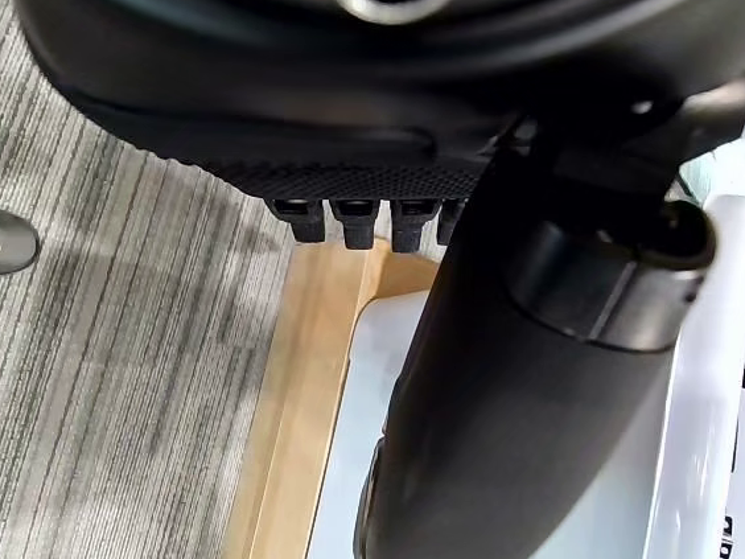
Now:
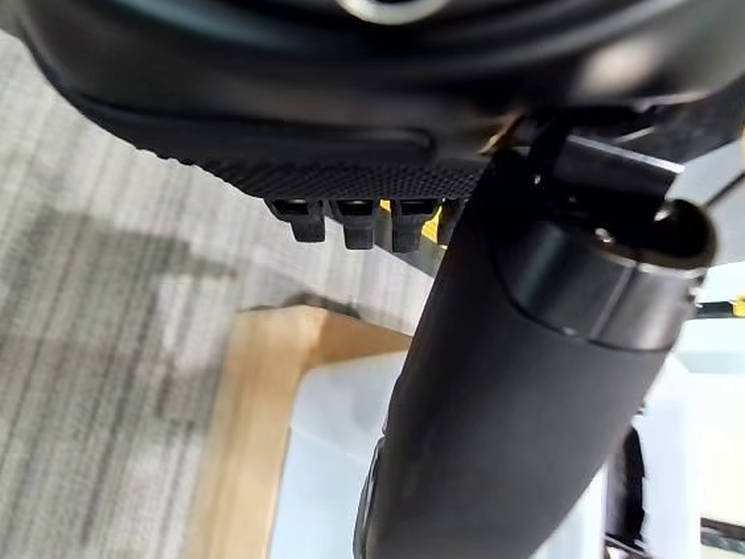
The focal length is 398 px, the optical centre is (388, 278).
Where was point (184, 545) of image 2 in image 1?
[242, 464]
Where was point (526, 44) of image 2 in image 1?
on the gripper
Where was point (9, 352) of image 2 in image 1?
[85, 265]
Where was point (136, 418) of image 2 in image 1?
[201, 340]
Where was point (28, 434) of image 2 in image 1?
[103, 345]
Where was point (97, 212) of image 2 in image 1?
hidden
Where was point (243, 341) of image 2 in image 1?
[303, 272]
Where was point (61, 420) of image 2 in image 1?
[132, 335]
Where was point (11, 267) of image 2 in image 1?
[85, 182]
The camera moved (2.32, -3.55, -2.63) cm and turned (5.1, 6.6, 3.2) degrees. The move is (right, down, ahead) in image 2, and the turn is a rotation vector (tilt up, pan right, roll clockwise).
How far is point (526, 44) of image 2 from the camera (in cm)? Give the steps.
In image 1: it moves with the camera, so can't triangulate
Depth ≈ 4.4 cm
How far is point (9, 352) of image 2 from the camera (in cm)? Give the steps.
In image 1: (85, 265)
Lens distortion: small
With the camera's turn undone = (85, 265) rotated by (-5.1, -6.6, -3.2) degrees = (5, 321)
Parallax in y = 321 - 352 = -31 px
Pixels from centre = 321 - 278 = 43 px
Depth = (focal length * move down - pixels from centre * move ahead) / parallax = (398 * (-3.55) - 43 * (-2.63)) / (-31) = (-1412.9 - (-113.09)) / (-31) = -1299.81 / (-31) = 41.9 cm
